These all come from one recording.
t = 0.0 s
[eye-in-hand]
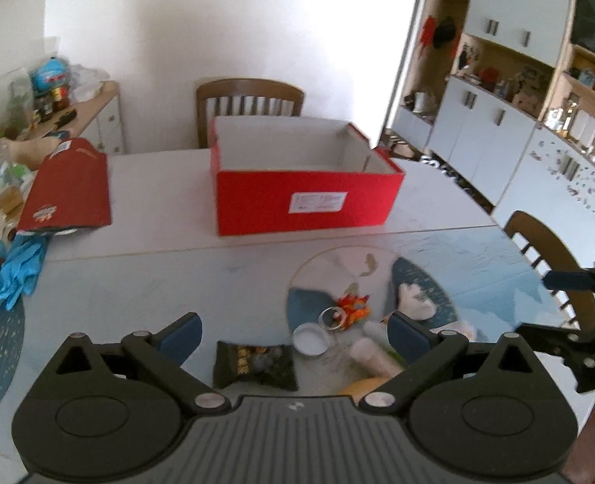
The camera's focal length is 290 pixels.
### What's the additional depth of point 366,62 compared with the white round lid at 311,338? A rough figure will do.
roughly 33 inches

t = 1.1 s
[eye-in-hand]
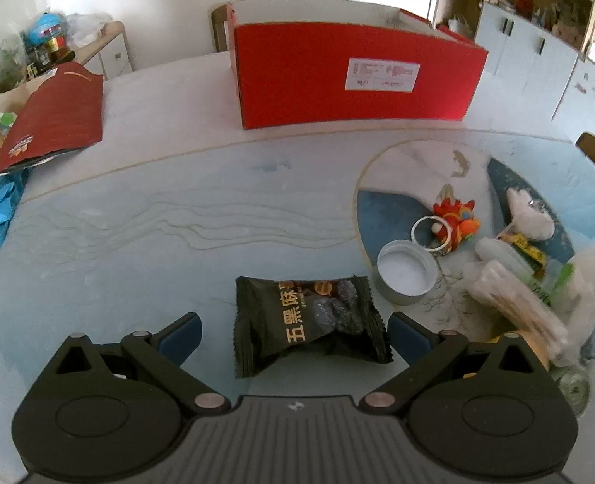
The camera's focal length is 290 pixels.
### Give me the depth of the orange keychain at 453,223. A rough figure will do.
roughly 8 inches

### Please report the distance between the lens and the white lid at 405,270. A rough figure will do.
roughly 7 inches

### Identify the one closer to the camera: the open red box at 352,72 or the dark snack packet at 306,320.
the dark snack packet

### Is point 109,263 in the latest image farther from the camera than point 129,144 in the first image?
nope

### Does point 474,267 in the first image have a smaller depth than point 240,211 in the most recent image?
nope

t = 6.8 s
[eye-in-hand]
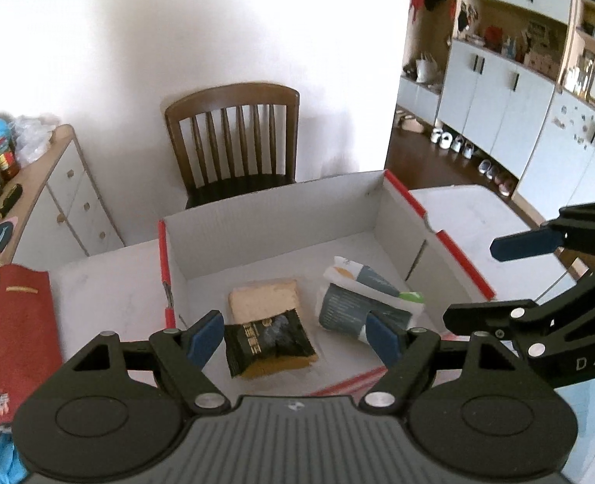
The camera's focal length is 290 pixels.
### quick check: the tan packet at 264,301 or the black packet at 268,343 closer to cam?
the black packet

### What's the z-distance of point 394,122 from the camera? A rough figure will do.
roughly 96 inches

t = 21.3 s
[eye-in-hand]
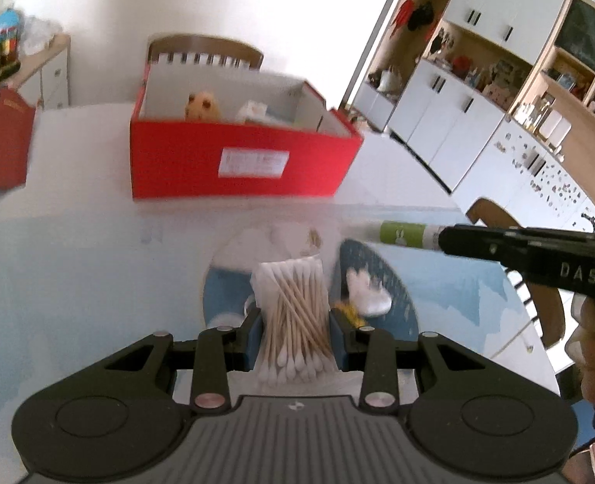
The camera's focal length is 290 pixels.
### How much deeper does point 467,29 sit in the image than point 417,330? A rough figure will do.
roughly 49 inches

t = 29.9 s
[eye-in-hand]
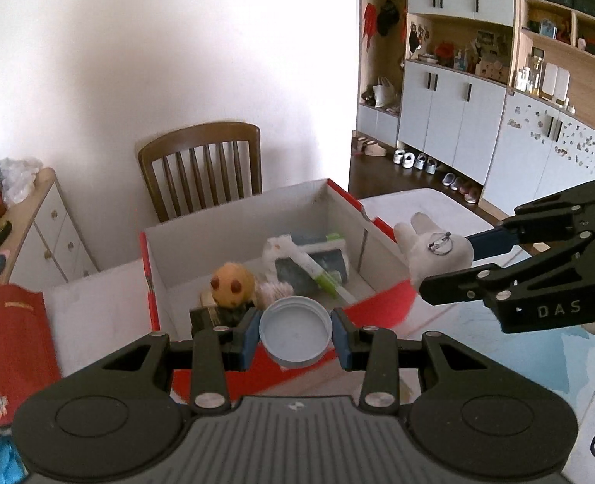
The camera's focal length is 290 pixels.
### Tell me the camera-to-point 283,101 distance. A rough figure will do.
roughly 41 inches

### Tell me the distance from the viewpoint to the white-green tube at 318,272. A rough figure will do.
roughly 14 inches

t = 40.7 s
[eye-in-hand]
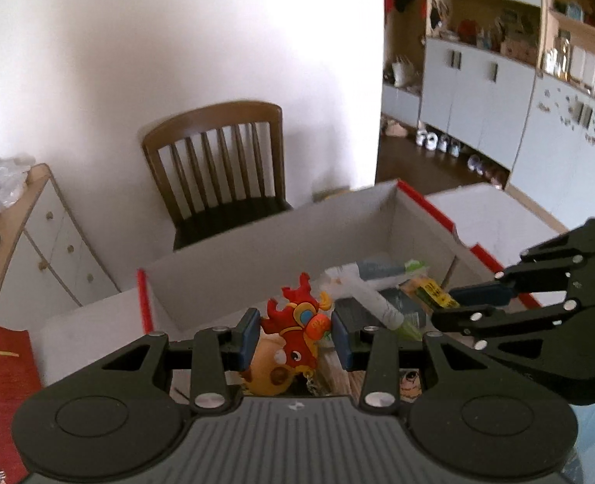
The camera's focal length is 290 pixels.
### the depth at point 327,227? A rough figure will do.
roughly 11 inches

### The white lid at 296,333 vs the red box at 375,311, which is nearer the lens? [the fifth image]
the white lid

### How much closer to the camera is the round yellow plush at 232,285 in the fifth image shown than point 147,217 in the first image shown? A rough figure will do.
5 inches

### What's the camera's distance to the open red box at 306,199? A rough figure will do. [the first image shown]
roughly 16 inches

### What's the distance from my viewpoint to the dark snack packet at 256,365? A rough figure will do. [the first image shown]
roughly 10 inches

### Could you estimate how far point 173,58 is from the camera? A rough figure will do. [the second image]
roughly 35 inches

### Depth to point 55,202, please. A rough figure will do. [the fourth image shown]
roughly 10 inches

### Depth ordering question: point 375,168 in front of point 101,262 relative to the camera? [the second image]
nope

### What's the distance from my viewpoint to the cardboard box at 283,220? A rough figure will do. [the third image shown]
roughly 13 inches

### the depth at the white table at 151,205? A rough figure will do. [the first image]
roughly 17 inches

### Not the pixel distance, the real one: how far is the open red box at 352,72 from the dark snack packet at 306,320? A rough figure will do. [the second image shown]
roughly 9 inches

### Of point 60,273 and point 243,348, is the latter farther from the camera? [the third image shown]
nope

